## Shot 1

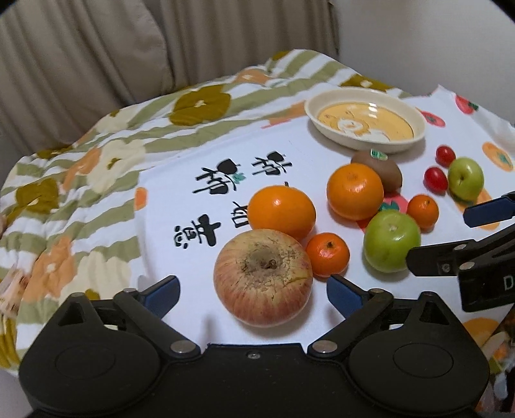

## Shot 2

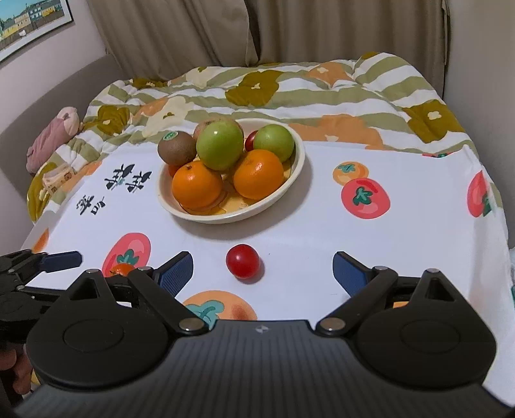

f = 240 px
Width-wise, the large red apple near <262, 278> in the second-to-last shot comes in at 67mm.
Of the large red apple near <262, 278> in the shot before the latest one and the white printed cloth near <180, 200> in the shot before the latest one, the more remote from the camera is the white printed cloth.
